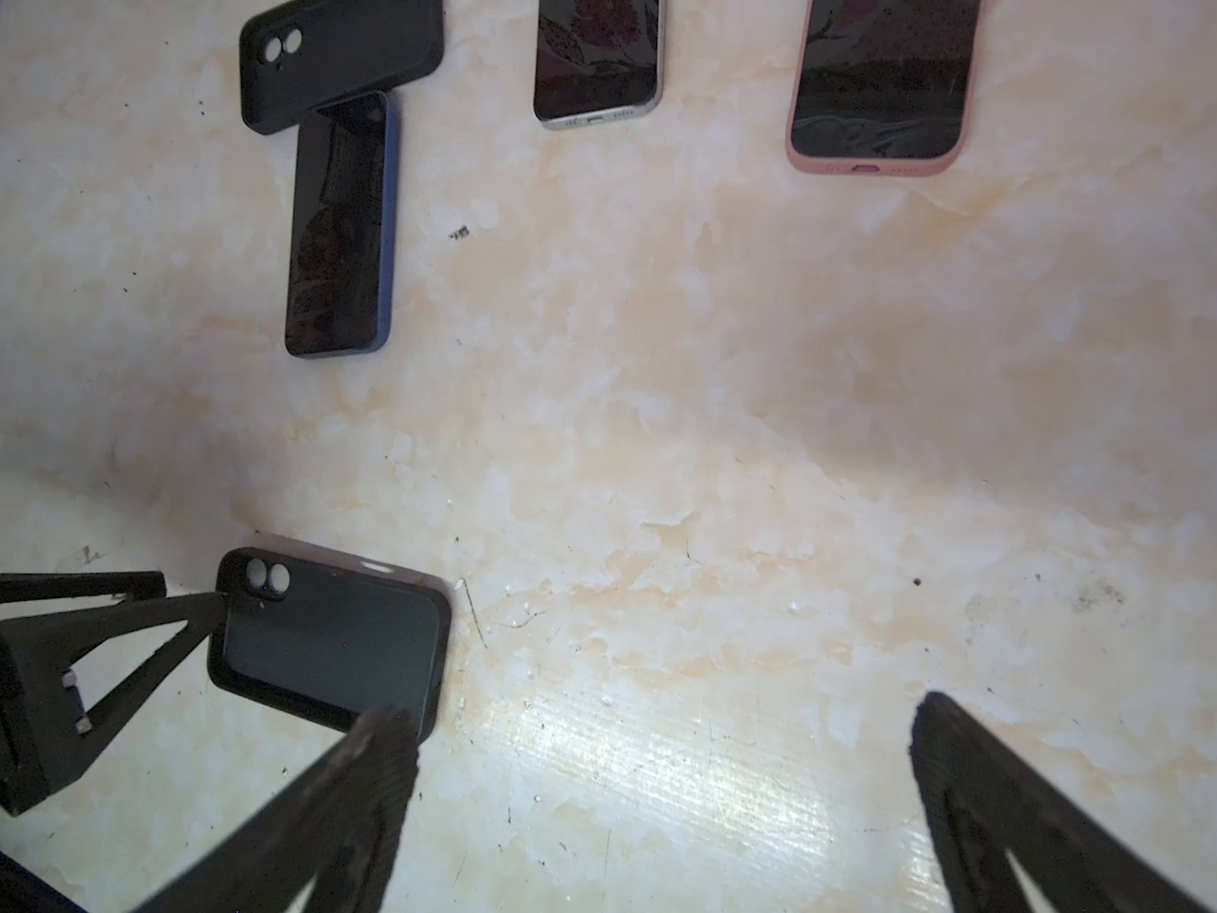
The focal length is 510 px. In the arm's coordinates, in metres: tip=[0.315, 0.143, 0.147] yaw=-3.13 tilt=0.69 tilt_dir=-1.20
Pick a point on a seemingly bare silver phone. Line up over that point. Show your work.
Seemingly bare silver phone: at (598, 59)
Where the gripper would land: (743, 612)
Error right in the image ≈ -0.062 m
Error up in the image ≈ 0.259 m
Image right, in the arm's axes = (cos(yaw), sin(yaw)) = (cos(-3.13), sin(-3.13)) = (-1.000, -0.012)
Image up, in the arm's axes = (-sin(yaw), cos(yaw)) = (0.012, -1.000)
Move = error right × image right + error up × image up = -0.062 × (-1.000, -0.012) + 0.259 × (0.012, -1.000) = (0.065, -0.258) m
New position = tip + move = (0.315, 0.143) + (0.065, -0.258) = (0.380, -0.115) m
Distance to move = √(0.065² + (-0.258)²) = 0.266 m
Lined up before moving (within 0.02 m)? 0.266 ≥ 0.02, so no
